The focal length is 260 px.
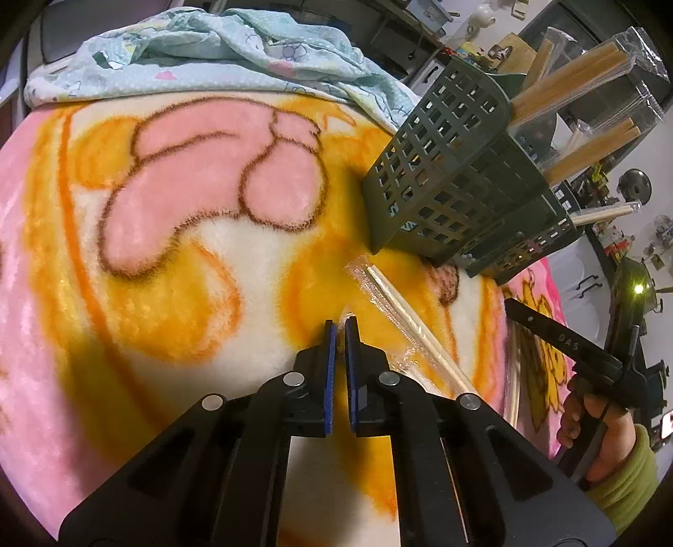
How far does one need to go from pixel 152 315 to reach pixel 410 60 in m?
1.55

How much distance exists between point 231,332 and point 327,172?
0.418 feet

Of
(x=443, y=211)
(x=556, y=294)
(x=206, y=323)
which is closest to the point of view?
(x=206, y=323)

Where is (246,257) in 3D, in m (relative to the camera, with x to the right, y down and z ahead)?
(-0.042, -0.005, 0.118)

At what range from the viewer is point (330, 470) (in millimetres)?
87

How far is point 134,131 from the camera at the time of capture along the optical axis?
0.11 metres

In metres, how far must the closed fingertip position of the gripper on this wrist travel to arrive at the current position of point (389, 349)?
0.03

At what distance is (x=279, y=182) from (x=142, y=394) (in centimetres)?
13.4

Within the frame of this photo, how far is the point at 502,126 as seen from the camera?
0.271ft

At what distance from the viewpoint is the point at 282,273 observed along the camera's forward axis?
123 mm

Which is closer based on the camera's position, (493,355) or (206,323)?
(206,323)

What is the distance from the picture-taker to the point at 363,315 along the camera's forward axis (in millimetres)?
134

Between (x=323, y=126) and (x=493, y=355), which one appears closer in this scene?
(x=493, y=355)

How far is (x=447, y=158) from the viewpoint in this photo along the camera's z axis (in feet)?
0.38

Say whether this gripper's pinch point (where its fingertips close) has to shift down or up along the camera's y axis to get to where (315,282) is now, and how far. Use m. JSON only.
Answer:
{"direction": "up", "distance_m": 0.028}

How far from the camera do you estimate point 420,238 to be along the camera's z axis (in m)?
0.16

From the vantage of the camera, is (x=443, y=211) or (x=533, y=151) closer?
(x=443, y=211)

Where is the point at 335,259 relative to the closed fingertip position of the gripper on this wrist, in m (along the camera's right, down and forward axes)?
(0.000, -0.040, 0.013)

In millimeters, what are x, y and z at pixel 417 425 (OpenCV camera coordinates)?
(21, 41, 56)

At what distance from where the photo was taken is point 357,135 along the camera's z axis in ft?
0.74

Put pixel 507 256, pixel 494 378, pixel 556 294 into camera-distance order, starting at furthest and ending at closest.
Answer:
pixel 556 294, pixel 507 256, pixel 494 378

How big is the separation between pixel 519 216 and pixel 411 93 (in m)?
0.32

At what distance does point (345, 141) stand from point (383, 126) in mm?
85

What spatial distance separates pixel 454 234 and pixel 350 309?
0.09m

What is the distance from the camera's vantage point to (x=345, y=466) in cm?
9.1

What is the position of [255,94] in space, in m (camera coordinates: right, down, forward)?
(-0.073, -0.158, 0.188)

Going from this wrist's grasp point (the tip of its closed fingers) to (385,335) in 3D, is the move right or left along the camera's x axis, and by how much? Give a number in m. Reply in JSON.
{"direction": "right", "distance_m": 0.027}
